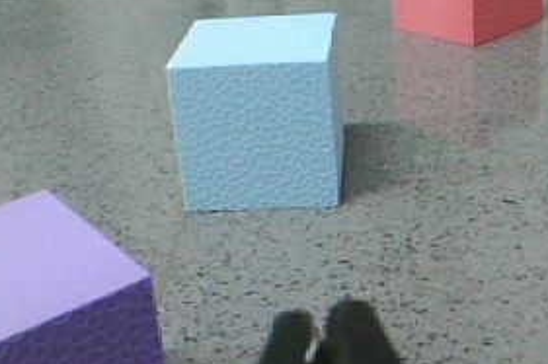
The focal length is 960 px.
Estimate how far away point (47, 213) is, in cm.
24.7
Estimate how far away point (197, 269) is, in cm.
33.3
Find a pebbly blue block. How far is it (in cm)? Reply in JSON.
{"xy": [254, 100], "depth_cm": 35.2}
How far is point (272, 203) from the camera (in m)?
0.369
